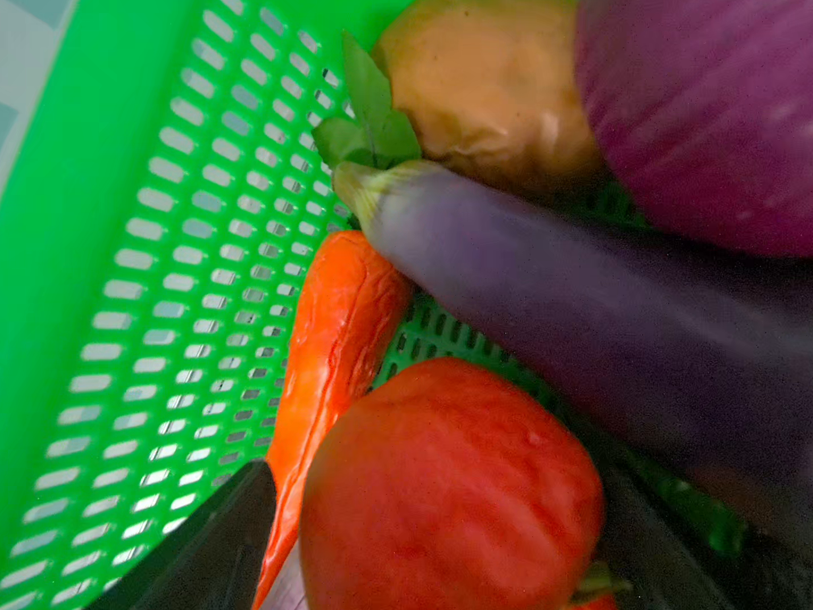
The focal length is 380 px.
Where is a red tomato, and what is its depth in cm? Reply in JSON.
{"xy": [454, 502], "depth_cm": 7.1}
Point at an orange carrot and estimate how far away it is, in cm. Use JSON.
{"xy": [356, 294], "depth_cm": 12.3}
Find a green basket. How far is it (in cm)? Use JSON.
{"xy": [102, 403], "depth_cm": 9.3}
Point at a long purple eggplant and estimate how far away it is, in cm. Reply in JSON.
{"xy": [792, 386], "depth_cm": 6.7}
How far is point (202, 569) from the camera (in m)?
0.069
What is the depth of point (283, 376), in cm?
14.3
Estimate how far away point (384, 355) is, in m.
0.142
